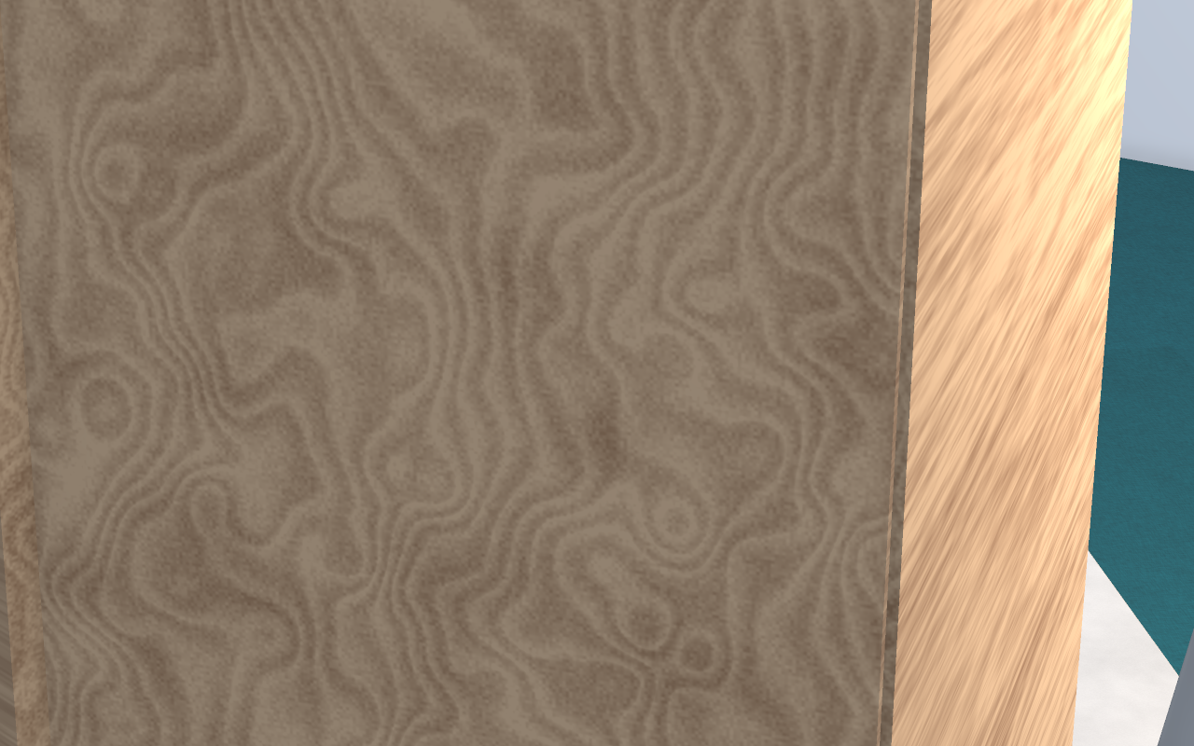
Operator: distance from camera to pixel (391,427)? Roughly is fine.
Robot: 880 mm
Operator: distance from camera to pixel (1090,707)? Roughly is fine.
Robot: 1562 mm
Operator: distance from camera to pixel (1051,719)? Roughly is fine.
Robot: 1247 mm
